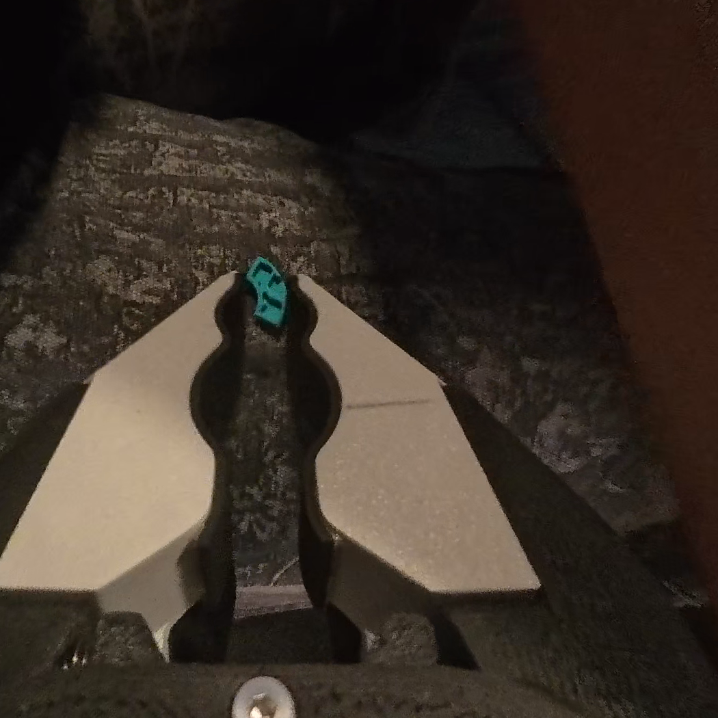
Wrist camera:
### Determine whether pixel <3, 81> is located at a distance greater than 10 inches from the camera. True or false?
False

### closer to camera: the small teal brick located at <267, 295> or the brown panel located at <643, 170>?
Should be the brown panel.

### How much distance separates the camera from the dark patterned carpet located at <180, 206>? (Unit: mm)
It's roughly 153 millimeters from the lens.

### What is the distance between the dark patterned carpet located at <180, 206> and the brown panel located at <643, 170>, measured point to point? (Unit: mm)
Approximately 121 millimeters.

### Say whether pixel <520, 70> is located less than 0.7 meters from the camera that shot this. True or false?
True

